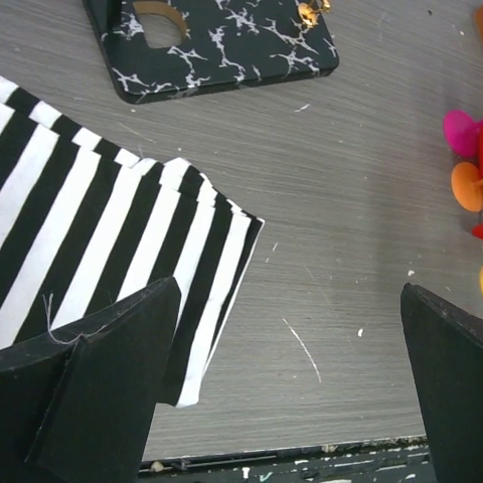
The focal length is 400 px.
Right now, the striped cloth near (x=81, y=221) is 26.1 cm from the gripper tips.
